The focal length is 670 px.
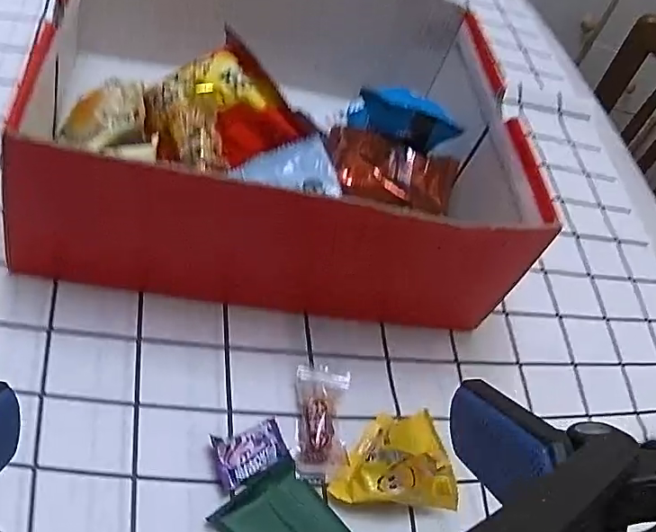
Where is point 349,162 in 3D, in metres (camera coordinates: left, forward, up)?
(-0.013, 0.405, 0.062)

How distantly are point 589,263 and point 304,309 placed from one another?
0.25 meters

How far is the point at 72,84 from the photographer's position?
1.431 ft

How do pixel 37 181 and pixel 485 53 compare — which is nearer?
pixel 37 181

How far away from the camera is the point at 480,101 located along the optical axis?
0.44 meters

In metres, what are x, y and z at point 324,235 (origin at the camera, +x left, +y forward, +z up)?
(0.002, 0.323, 0.014)

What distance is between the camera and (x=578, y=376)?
1.424ft

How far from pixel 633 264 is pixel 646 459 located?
0.48 metres

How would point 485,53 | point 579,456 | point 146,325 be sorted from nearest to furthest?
point 579,456 → point 146,325 → point 485,53

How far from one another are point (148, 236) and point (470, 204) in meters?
0.22

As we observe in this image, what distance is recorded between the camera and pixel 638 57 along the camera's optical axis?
95.5 centimetres

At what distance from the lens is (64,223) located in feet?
1.00

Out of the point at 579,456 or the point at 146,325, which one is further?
the point at 146,325

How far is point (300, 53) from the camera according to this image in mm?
483

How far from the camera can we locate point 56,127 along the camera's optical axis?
0.39 meters

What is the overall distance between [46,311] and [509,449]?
28.6 cm

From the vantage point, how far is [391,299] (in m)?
0.38

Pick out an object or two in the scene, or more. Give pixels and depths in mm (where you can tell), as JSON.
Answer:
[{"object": "purple candy", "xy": [248, 456], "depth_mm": 319}, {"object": "red box", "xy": [271, 249], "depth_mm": 332}, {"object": "small clear packet", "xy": [320, 420]}, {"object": "yellow packet", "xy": [397, 465], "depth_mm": 317}]
